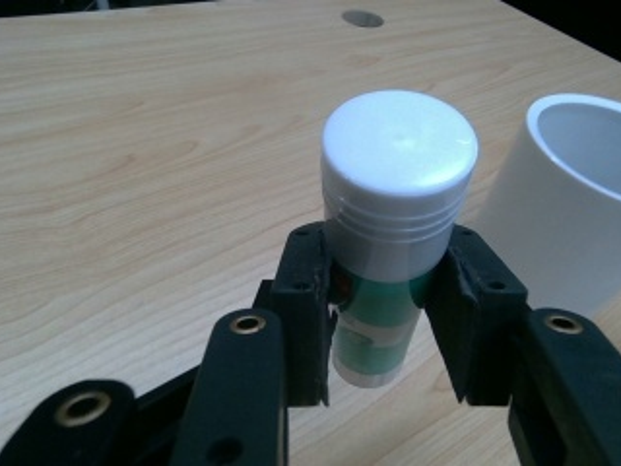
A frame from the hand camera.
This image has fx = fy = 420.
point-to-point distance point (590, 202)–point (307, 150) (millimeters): 193
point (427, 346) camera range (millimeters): 209
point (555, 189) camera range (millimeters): 165
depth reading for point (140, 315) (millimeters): 208
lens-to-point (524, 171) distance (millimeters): 178
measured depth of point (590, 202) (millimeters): 157
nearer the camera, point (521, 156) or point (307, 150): point (521, 156)
